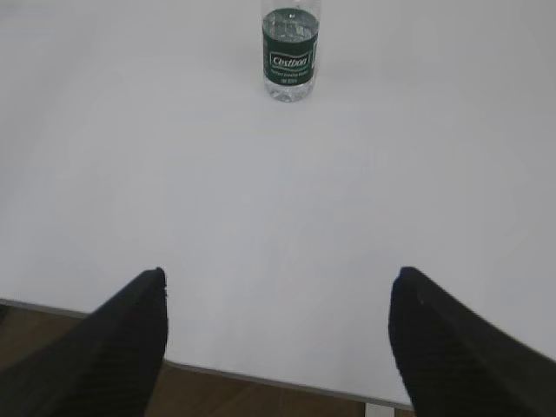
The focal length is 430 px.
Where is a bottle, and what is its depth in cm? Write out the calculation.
Pixel: (291, 52)
Endpoints: (262, 51), (316, 51)
Size in pixels = 316 − 262 = 54 px
True size ≈ 5.3 cm
Depth = focal length × true size / size in pixels = 430 × 5.3 / 54 = 42.2 cm
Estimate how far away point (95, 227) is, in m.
0.38
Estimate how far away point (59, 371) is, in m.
0.07
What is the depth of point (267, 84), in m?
0.46
